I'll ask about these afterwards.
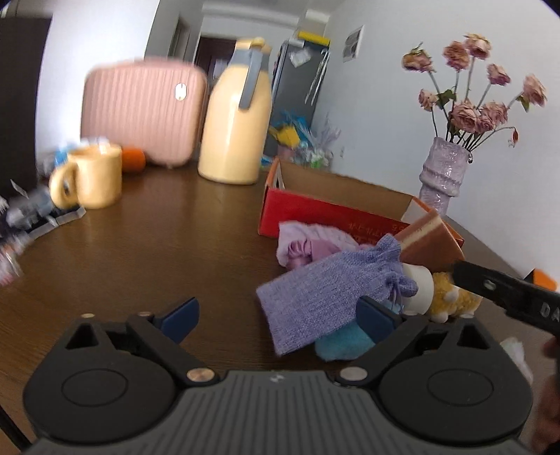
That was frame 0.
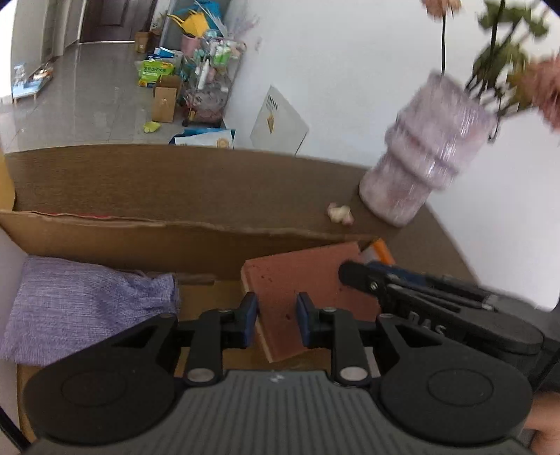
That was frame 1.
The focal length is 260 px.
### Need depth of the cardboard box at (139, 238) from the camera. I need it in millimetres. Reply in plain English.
In camera coordinates, the cardboard box at (139, 238) has a depth of 159 millimeters.

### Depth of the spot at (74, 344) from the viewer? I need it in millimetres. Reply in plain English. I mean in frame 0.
The distance between the camera and the spot at (74, 344) comes out to 63 millimeters.

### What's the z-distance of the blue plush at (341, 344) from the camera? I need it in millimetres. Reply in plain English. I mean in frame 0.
The blue plush at (341, 344) sits 185 millimeters from the camera.

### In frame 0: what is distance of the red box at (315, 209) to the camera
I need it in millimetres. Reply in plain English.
From the lens, the red box at (315, 209) is about 343 millimeters away.

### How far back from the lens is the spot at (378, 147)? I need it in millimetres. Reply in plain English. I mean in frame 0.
The depth of the spot at (378, 147) is 1478 millimeters.

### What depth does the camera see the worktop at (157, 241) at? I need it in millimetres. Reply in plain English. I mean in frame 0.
The worktop at (157, 241) is at a depth of 294 millimeters.

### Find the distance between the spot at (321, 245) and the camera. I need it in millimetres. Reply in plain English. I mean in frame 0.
The photo places the spot at (321, 245) at a depth of 271 millimeters.

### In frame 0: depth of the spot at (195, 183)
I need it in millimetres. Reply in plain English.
The distance between the camera and the spot at (195, 183) comes out to 492 millimeters.

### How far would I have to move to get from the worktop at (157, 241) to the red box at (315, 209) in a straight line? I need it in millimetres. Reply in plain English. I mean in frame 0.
The worktop at (157, 241) and the red box at (315, 209) are 205 millimeters apart.

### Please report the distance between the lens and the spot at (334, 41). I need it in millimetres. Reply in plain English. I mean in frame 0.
Measured from the camera, the spot at (334, 41) is 2405 millimeters away.

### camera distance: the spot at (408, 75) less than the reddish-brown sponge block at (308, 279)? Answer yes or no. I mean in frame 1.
no

